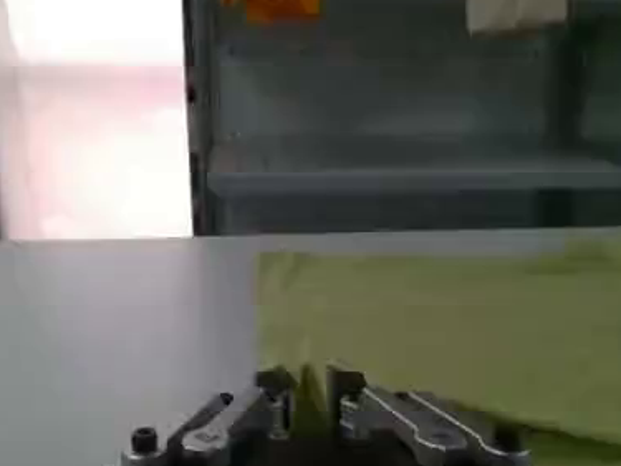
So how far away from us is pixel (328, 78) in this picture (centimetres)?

140.0

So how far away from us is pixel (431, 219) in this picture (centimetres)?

151.8

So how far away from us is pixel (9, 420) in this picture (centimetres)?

26.2

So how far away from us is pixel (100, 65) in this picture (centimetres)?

152.4

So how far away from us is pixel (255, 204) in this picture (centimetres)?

144.7

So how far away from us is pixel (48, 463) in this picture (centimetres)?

23.7

